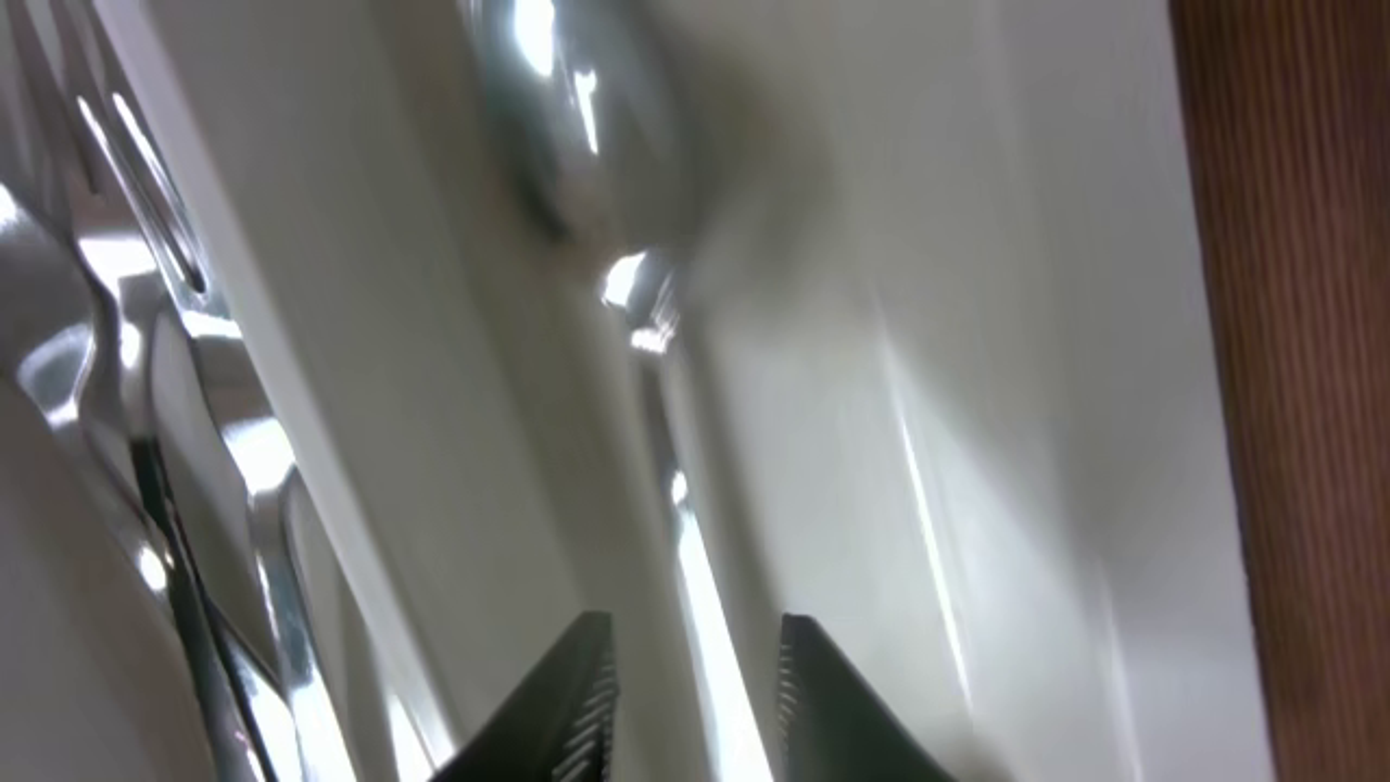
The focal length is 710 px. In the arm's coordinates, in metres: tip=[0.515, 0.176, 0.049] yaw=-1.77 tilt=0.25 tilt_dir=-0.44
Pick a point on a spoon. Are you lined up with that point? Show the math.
Spoon: pixel (591, 118)
Spot straight below the gripper: (674, 510)
Gap right in the image ~ -0.015 m
Gap up in the image ~ 0.076 m
Image right, in the arm's axes = (cos(yaw), sin(yaw)) = (cos(-1.77), sin(-1.77)) = (-0.198, -0.980)
Image up, in the arm's axes = (-sin(yaw), cos(yaw)) = (0.980, -0.198)
Move = gap right * image right + gap up * image up = -0.015 * (-0.198, -0.980) + 0.076 * (0.980, -0.198) = (0.077, 0.000) m
Goal = tip + move = (0.515, 0.176) + (0.077, 0.000) = (0.592, 0.176) m
Distance to move = sqrt(0.077**2 + 0.000**2) = 0.077 m
Lined up (within 0.02 m)? 0.077 >= 0.02, so no
